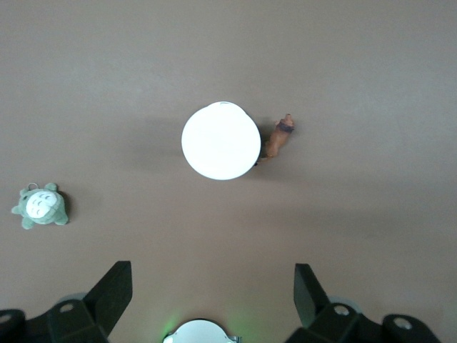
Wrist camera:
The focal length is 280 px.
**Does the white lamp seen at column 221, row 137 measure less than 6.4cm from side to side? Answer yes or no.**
no

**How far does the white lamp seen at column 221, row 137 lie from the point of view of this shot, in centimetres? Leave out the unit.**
40.9

